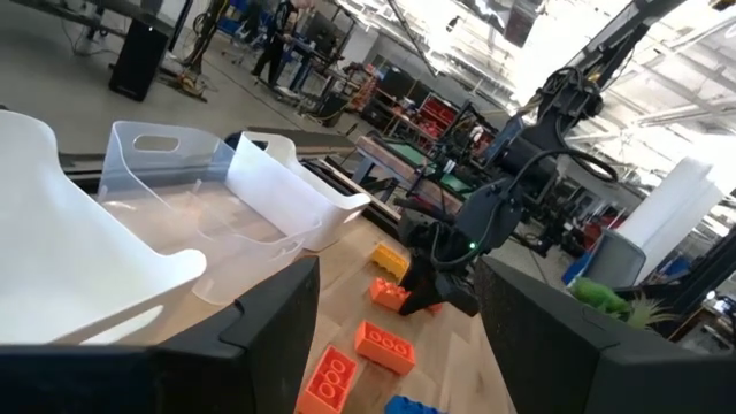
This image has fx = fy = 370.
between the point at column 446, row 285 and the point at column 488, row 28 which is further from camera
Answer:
point at column 488, row 28
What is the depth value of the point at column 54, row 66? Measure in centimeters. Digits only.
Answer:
261
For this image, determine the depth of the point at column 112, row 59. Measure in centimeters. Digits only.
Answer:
334
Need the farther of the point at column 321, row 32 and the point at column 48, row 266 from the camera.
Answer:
point at column 321, row 32
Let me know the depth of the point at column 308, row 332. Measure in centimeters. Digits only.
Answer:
9
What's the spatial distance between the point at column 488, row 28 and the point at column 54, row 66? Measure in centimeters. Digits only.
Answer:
421
